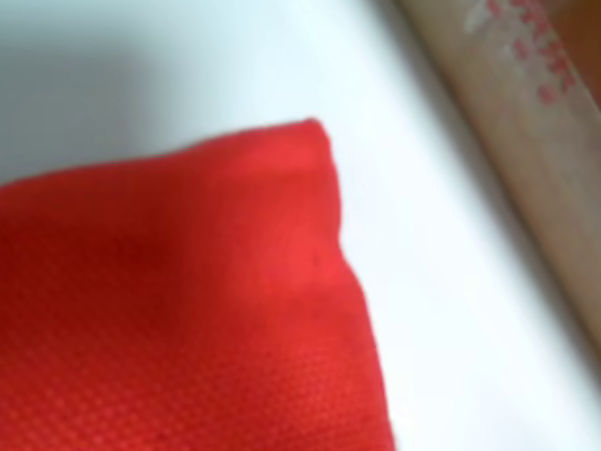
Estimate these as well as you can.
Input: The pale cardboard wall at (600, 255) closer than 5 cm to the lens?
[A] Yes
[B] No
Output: B
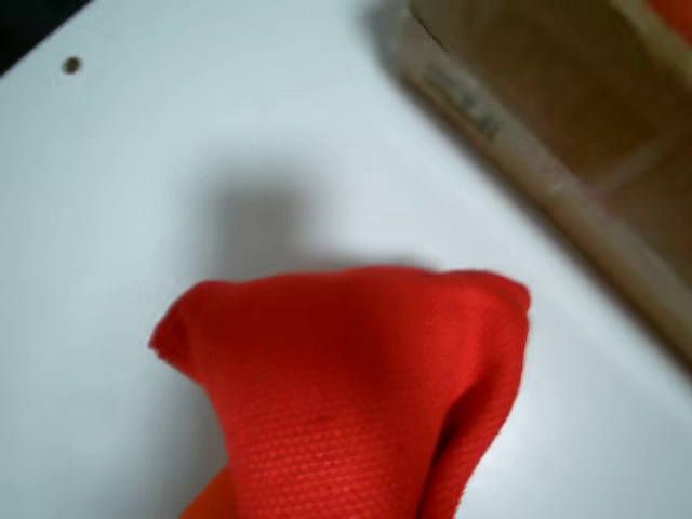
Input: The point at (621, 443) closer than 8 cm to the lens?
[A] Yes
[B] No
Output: B
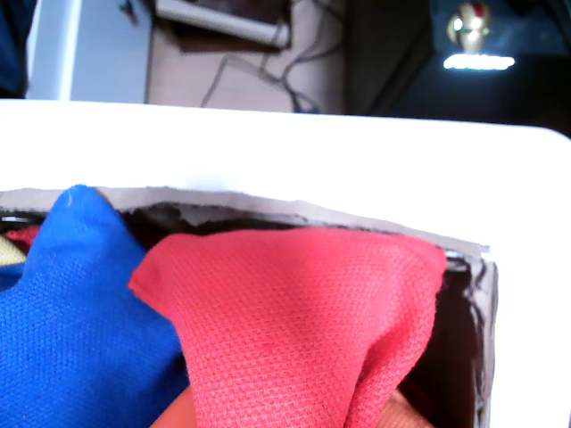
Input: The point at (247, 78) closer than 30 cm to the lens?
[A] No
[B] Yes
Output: A
